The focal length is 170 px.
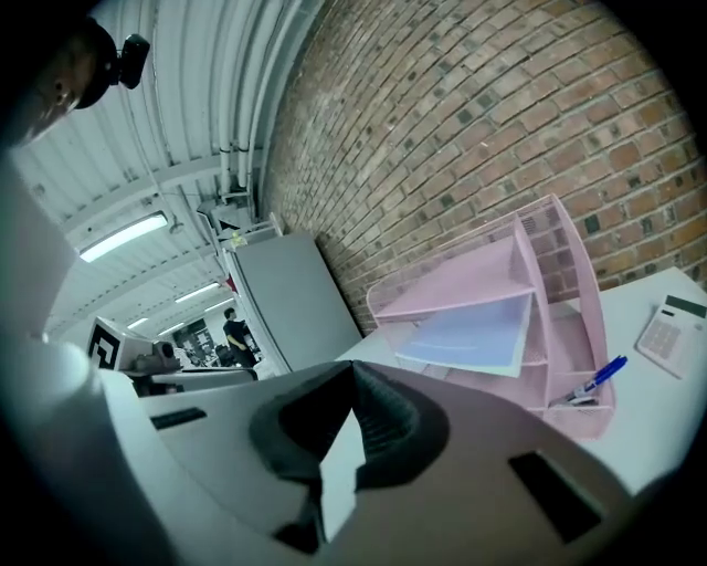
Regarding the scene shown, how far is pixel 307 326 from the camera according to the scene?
0.91 m

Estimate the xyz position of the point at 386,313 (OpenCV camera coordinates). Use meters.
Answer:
(0.053, 0.053, 0.259)

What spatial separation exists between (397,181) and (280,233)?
127.3 centimetres

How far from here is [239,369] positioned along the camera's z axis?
134 millimetres

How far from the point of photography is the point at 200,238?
228.3cm

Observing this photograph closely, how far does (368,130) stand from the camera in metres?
0.54

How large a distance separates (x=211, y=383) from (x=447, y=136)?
703 mm

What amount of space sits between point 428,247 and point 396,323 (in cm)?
40.8

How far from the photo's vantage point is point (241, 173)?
128.9 cm

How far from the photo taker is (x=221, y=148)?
3.064 ft

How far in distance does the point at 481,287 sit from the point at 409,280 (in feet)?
0.62

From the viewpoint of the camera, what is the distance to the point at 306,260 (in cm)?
100.9

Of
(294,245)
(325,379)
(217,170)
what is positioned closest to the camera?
(325,379)

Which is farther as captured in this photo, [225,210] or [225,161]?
[225,210]

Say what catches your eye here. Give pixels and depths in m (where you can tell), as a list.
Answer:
- notebook (470, 328): 0.204 m
- organizer (557, 281)

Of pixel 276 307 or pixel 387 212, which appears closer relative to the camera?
pixel 387 212

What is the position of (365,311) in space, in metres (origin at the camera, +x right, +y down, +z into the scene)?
(0.078, 0.196, 1.048)

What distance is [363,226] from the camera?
2.547ft
